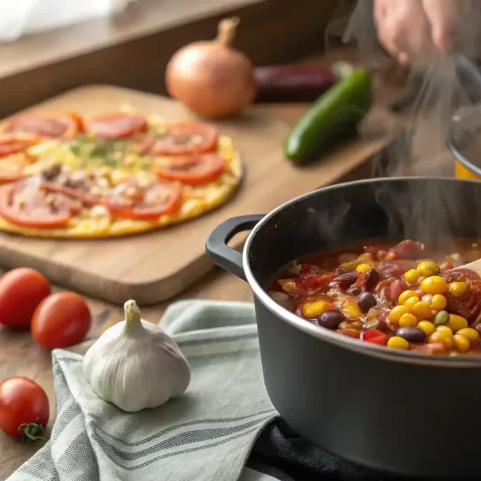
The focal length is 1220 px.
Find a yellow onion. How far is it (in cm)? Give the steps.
Position in the image: (212, 75)
Opposite edges: (188, 109), (239, 20)
Size in pixels = √((239 - 188)² + (109 - 20)²) = 103 px
Actual size ≈ 9.5 cm
Depth = focal length · actual size / size in pixels = 1220 · 9.5 / 103 = 112.5 cm
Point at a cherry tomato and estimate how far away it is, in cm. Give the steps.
Position in the image: (60, 320)
Opposite edges: (34, 339), (85, 303)
Size in pixels = √((85 - 34)² + (339 - 303)²) = 62 px
Actual size ≈ 4.0 cm
Depth = focal length · actual size / size in pixels = 1220 · 4.0 / 62 = 78.7 cm
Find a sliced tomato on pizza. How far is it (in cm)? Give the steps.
Position in the image: (191, 168)
Opposite edges: (155, 171), (225, 167)
Size in pixels = √((225 - 155)² + (171 - 167)²) = 70 px
Actual size ≈ 5.8 cm
Depth = focal length · actual size / size in pixels = 1220 · 5.8 / 70 = 101.1 cm
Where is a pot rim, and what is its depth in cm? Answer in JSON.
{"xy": [432, 358], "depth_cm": 60.2}
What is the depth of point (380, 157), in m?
1.092
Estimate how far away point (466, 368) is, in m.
0.606
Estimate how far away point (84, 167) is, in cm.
100.8
